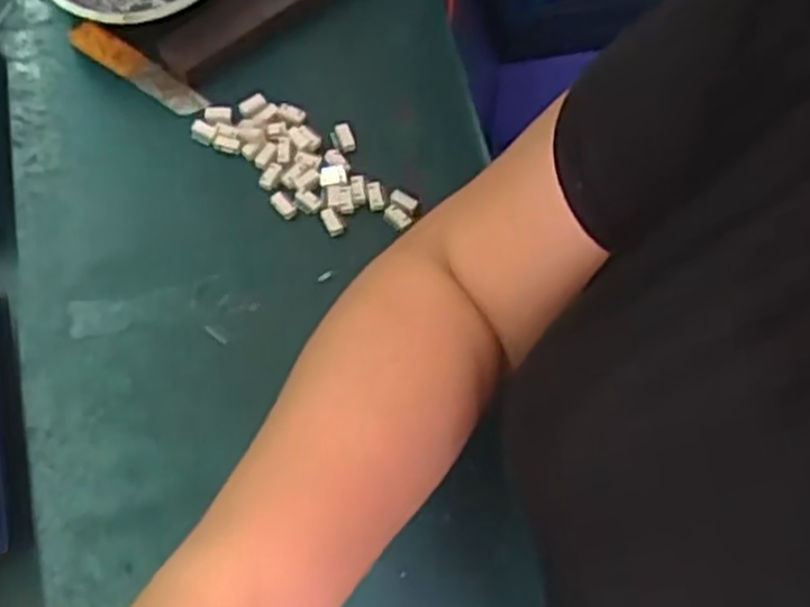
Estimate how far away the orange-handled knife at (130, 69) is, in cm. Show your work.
Edge pixels: (74, 27), (201, 110)
True span across the view ≈ 9.4 cm
Span in the image = √((201 − 74)² + (110 − 27)²) = 152 px
Focal length ≈ 850 px
Distance = focal length × true span ÷ span in the image = 850 × 9.4 ÷ 152 = 52.6 cm
